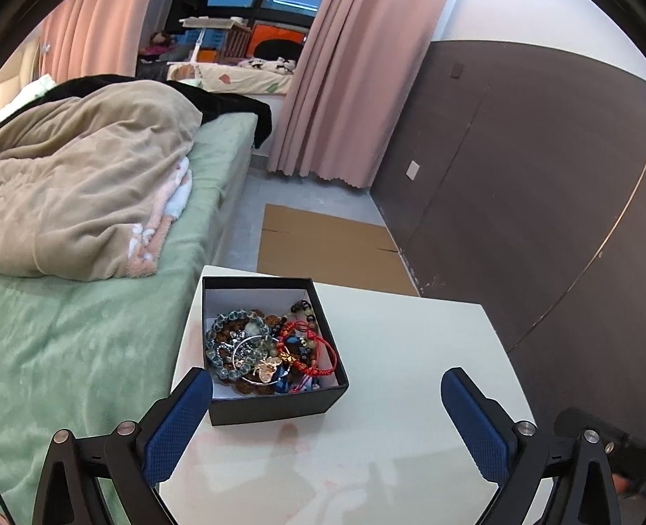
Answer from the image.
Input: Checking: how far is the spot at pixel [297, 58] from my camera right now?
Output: I'd say 1.308 m.
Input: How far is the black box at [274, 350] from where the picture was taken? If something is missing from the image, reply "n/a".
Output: Estimated at 0.225 m.
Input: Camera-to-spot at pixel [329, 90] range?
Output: The camera is 1.288 m from the spot at pixel [329, 90].
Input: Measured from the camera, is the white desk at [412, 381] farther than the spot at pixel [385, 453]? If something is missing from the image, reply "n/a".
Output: yes
